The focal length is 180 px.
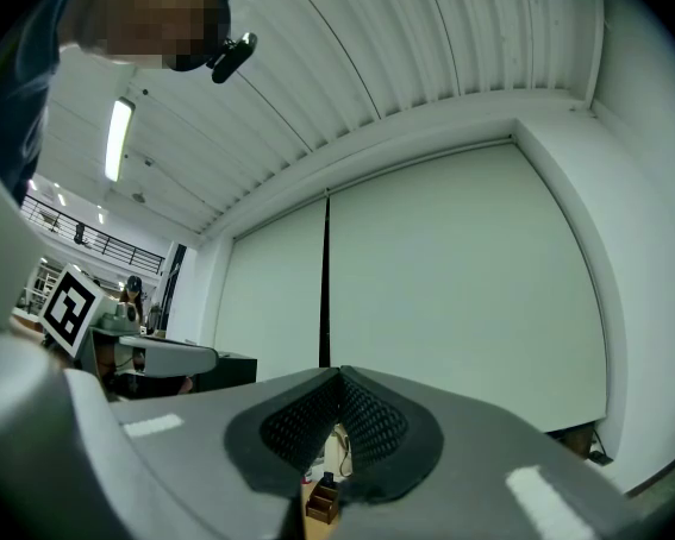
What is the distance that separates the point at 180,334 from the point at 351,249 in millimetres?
3030

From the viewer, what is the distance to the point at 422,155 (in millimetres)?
1206

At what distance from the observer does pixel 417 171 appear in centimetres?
122.8

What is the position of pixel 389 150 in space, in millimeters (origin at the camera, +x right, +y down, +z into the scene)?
(400, -932, 1216)

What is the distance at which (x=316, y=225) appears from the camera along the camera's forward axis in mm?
1616

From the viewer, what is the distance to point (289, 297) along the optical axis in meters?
1.482

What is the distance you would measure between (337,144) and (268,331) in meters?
1.775

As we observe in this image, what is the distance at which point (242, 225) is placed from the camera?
87.15 inches

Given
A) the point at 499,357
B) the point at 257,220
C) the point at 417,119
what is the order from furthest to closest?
the point at 257,220, the point at 417,119, the point at 499,357

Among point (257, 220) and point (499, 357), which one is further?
point (257, 220)

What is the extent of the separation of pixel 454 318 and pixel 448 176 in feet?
3.194

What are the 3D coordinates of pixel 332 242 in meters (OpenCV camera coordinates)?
(-0.039, -0.232, 1.463)

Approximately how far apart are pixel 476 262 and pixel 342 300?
2.873ft

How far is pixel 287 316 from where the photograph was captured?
56.14 inches

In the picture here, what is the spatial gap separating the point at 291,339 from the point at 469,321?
1.226m

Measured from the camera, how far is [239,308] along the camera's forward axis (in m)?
1.842

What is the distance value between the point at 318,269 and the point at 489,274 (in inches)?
45.70

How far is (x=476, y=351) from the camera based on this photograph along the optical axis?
0.702 m

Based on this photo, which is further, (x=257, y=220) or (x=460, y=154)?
(x=257, y=220)

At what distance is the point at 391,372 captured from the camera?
2.982 ft

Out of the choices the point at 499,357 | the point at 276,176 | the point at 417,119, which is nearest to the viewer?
the point at 499,357

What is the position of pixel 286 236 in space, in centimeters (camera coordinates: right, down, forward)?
(-52.9, -35.3, 179.9)

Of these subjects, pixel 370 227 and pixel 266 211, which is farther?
pixel 266 211
